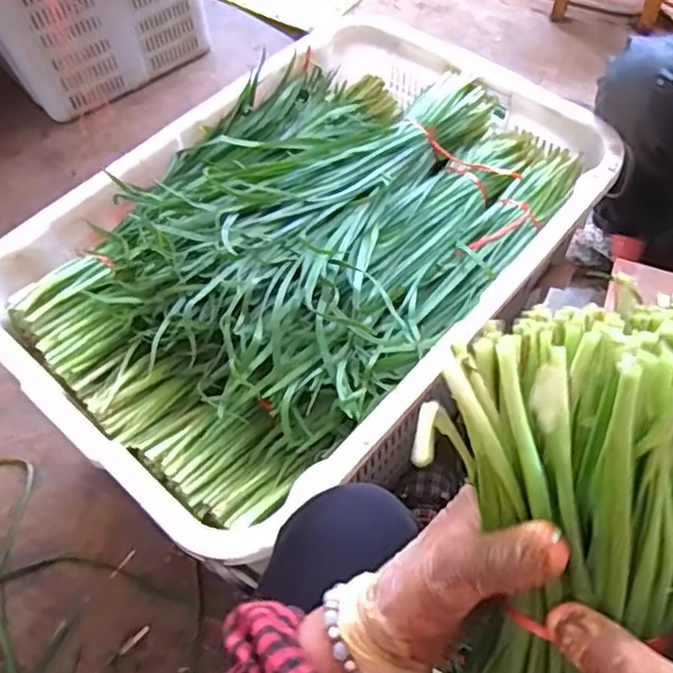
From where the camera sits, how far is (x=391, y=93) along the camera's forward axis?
972mm

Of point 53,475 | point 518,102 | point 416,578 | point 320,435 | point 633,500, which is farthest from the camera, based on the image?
point 53,475

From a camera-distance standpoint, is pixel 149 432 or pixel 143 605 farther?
pixel 143 605

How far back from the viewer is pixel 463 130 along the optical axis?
33.55 inches

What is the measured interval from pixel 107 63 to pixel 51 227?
74.9 centimetres

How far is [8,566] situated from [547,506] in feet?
2.827

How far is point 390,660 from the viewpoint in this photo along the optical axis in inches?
12.41

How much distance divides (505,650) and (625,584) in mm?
73

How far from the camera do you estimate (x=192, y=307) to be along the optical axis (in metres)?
0.679

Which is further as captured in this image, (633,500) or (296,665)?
(296,665)

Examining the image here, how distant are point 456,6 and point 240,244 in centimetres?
114.8

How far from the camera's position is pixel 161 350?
26.70 inches

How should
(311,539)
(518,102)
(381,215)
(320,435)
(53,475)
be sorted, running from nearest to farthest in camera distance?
(311,539) < (320,435) < (381,215) < (518,102) < (53,475)

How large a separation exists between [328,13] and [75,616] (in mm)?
1376

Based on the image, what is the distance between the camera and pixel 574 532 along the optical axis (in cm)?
26.3

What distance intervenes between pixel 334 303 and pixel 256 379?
0.107 meters

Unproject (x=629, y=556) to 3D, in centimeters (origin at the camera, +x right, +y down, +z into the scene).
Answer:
(11.4, 8.5, 25.2)

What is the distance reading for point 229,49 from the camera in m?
1.518

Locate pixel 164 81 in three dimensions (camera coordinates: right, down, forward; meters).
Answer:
(-0.382, -0.575, 1.488)

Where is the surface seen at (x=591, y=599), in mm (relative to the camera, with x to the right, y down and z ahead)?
(103, 106, 265)

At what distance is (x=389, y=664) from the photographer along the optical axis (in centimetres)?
31.5

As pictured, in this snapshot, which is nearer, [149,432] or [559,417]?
[559,417]

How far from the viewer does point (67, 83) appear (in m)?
1.329
